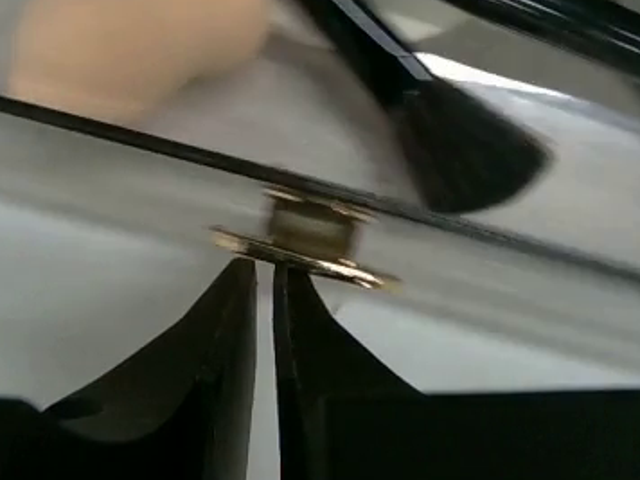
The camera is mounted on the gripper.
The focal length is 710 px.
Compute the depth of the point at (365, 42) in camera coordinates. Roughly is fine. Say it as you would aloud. sixteen centimetres
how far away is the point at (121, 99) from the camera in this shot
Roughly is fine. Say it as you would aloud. fifteen centimetres
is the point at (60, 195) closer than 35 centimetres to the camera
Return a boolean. true
